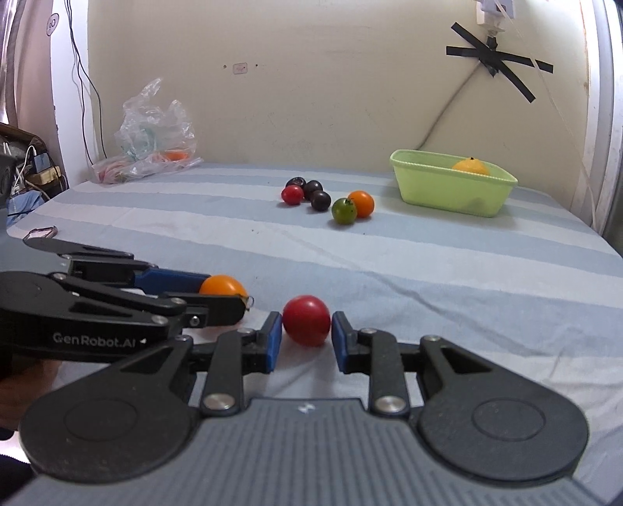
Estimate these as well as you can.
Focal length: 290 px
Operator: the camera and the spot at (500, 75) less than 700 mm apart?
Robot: Yes
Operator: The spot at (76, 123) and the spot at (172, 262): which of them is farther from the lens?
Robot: The spot at (76, 123)
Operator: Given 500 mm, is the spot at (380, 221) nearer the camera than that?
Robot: Yes
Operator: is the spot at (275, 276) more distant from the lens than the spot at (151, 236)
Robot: No
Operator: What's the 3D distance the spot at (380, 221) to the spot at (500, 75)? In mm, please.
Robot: 419 mm
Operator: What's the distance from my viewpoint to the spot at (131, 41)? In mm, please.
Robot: 532 mm
